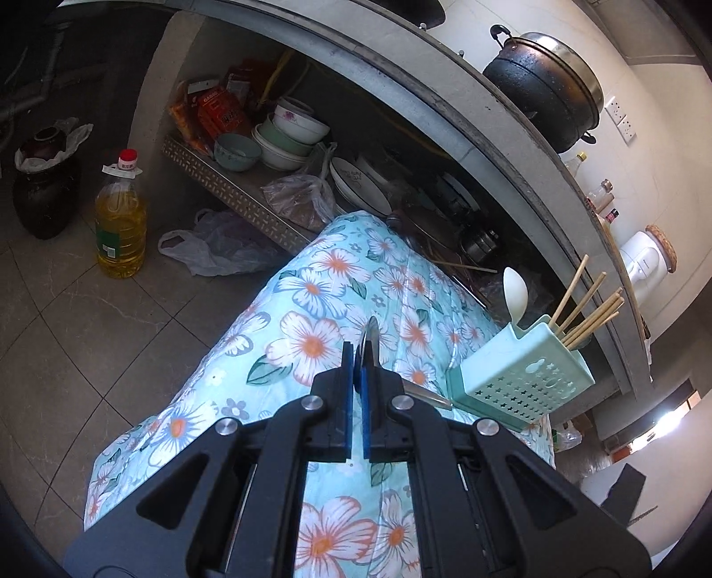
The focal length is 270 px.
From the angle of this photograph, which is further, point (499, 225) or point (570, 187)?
point (499, 225)

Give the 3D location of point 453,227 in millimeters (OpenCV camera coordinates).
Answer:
(290, -169, 785)

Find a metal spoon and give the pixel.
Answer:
(373,340)

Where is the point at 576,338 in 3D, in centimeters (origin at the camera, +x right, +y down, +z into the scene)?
(23.3, 5.9, 21.8)

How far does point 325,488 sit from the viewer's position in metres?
0.139

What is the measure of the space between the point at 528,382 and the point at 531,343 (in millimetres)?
67

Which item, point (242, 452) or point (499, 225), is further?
point (499, 225)

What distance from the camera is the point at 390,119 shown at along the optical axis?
2.380 feet

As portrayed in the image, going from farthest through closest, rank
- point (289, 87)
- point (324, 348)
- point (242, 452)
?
point (289, 87), point (324, 348), point (242, 452)

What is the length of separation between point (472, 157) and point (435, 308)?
232 mm

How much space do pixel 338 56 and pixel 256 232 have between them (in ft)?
2.129

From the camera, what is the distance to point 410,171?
2.528 ft

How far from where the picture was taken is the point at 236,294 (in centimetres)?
76.1

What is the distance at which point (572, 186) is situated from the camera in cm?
28.2

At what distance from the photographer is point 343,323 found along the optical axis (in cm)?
24.9

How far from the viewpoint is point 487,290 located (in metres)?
0.638

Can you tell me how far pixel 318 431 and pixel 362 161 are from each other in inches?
31.22

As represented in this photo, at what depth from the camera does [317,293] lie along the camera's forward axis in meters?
0.261

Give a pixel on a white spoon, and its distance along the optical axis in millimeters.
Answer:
[515, 291], 263 millimeters

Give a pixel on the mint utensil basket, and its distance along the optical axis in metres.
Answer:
(525, 383), 0.259 metres

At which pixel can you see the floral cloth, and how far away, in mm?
[311,311], 236 mm
